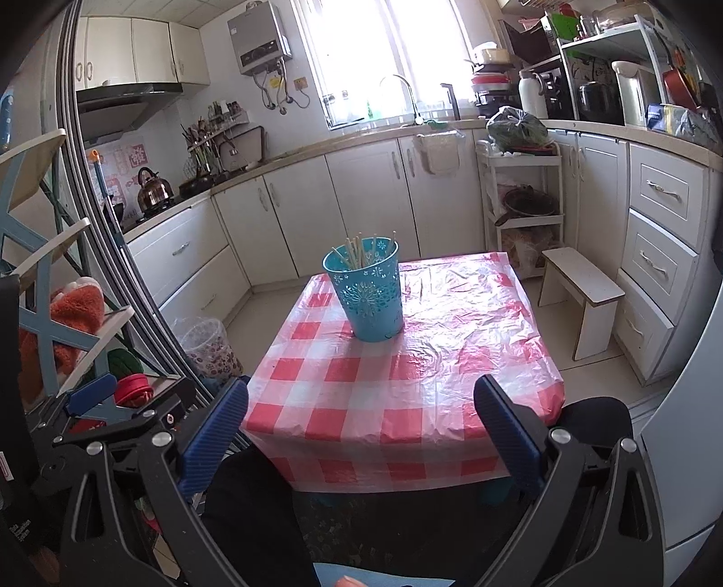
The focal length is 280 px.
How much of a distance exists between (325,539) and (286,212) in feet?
4.913

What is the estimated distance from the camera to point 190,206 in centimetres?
125.1

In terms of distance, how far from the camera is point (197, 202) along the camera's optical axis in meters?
1.311

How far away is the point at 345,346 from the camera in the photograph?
1.708 ft

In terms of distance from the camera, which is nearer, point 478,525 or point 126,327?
point 126,327

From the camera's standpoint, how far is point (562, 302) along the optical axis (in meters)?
1.011

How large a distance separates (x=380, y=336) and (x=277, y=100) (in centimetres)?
190.2

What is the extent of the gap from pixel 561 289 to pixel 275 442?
118.5 centimetres

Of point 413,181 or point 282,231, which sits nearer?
point 413,181

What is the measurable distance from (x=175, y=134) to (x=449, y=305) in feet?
7.633

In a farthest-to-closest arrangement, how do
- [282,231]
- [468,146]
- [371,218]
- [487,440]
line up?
[282,231] → [371,218] → [468,146] → [487,440]

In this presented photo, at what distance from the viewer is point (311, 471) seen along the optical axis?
39.1cm

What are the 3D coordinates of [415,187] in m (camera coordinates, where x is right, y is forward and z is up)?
(0.266, 1.289, 0.574)

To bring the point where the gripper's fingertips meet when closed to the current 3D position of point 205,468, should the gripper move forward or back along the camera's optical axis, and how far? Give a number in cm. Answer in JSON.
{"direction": "back", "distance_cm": 5.8}

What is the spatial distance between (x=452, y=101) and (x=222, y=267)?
1743mm

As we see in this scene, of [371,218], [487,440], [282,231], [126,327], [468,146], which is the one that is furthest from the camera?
[282,231]

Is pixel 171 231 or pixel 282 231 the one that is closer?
pixel 171 231

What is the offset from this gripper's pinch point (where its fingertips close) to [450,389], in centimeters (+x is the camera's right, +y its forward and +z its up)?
(12.8, 24.6, -9.0)

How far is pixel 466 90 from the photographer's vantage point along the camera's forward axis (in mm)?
1342

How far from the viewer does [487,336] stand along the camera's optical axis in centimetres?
44.2

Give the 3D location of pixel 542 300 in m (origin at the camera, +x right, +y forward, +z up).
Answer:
(0.782, 1.018, 0.007)

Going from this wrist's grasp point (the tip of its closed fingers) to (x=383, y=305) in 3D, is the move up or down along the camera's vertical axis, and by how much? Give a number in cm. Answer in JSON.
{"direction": "up", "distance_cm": 3.2}

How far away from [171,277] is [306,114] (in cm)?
137.3

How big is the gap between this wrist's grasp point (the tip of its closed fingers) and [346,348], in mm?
389

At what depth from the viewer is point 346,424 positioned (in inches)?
14.50

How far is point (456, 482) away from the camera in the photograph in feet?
1.181

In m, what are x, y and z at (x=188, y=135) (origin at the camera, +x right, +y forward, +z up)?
(-1.331, 1.540, 1.284)
